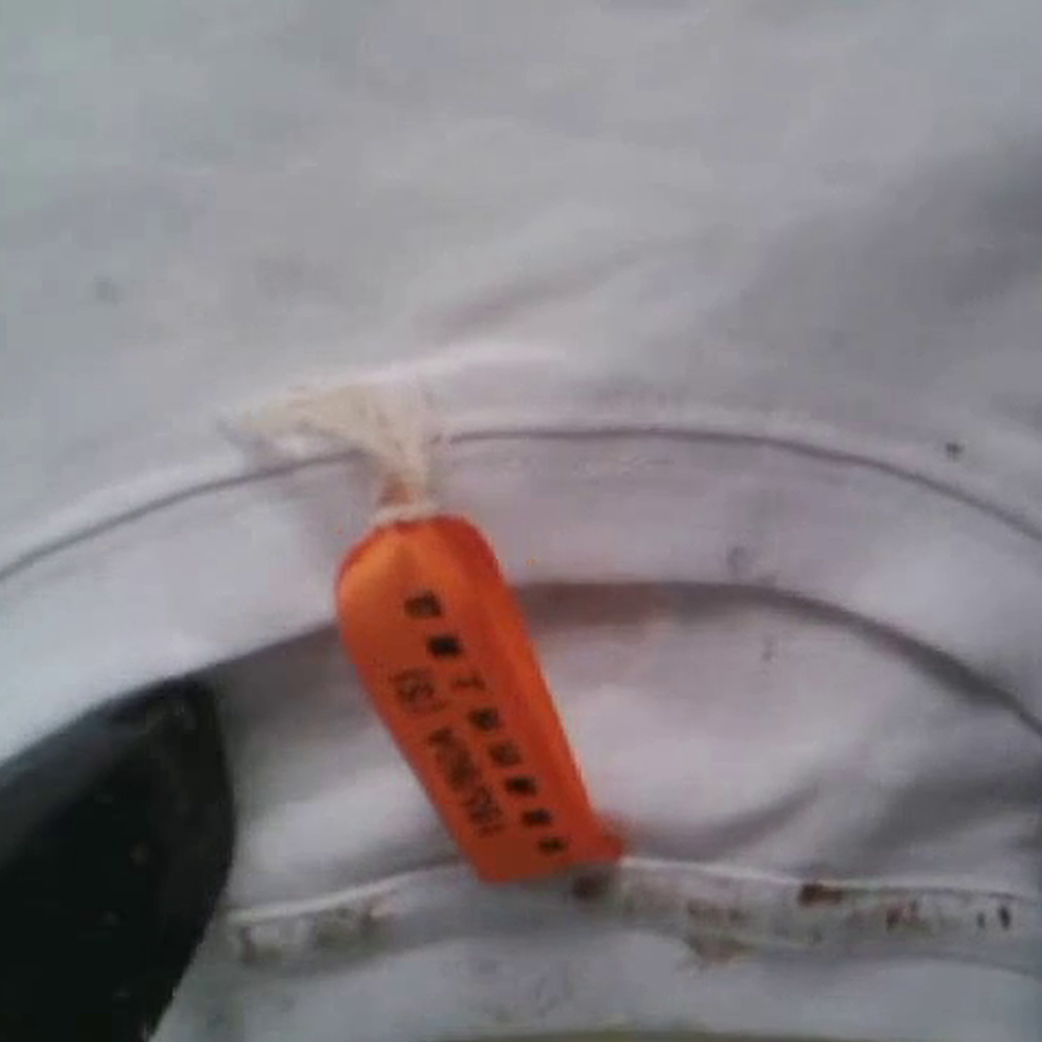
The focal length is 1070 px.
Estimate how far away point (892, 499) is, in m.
0.121
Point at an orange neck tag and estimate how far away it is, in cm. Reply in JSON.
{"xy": [433, 632], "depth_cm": 9.8}
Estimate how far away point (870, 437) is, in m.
0.119
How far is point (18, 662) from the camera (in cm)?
11.6
